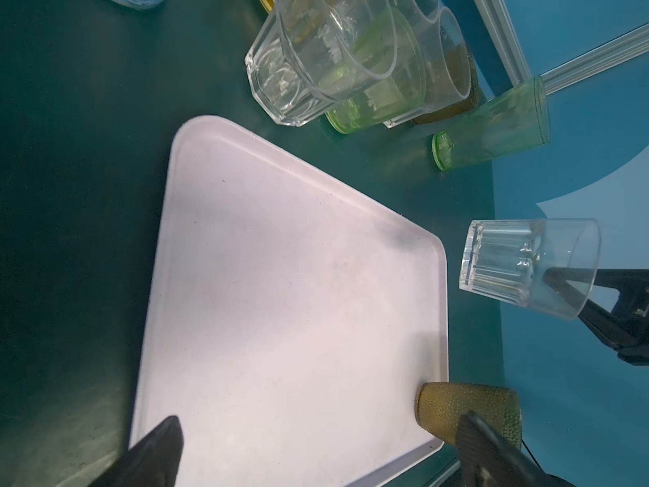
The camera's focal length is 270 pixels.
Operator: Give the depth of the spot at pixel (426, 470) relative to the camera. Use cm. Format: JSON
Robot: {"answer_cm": 32.9}
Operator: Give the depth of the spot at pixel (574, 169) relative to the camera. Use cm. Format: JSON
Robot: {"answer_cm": 62.0}
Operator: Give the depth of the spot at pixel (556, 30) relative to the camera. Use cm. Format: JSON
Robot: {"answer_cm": 63.2}
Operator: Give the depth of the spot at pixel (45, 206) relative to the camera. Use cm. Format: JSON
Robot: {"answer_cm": 13.0}
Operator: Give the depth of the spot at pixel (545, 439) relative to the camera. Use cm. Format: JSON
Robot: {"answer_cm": 58.3}
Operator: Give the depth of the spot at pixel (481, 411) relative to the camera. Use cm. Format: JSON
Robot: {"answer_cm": 27.5}
